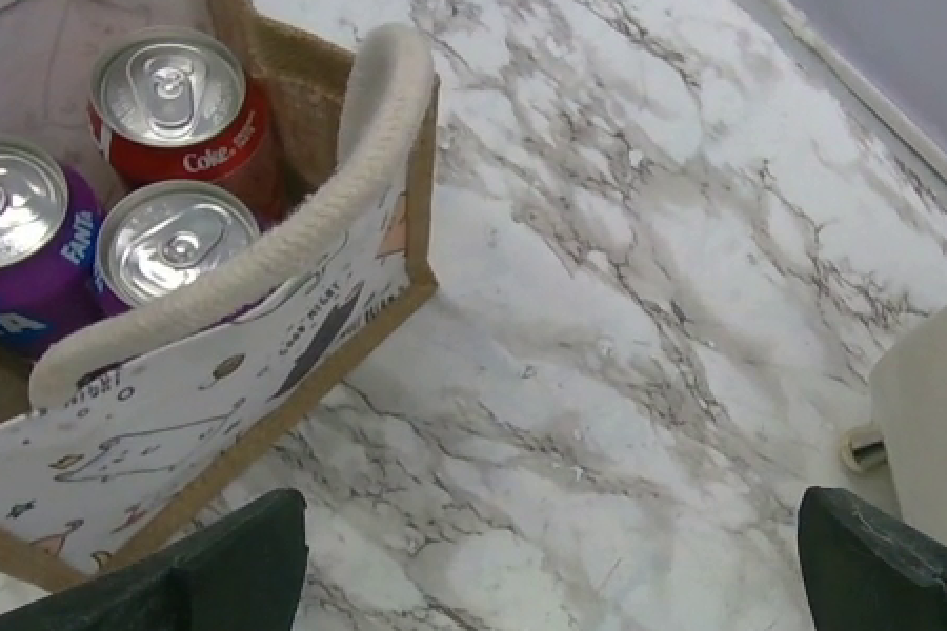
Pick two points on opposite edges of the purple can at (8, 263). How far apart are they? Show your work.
True size ≈ 7.5 cm
Edges: (8, 137), (8, 345)
Apparent size = 345 - 137 = 208 px
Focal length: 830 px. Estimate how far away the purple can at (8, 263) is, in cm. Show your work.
Distance from the camera = focal length · true size / apparent size = 830 · 7.5 / 208 = 29.9 cm
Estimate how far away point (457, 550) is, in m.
0.393
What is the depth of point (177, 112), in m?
0.304
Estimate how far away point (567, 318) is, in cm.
44.3
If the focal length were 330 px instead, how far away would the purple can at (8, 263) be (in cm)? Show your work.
Distance from the camera = focal length · true size / apparent size = 330 · 7.5 / 208 = 11.9 cm
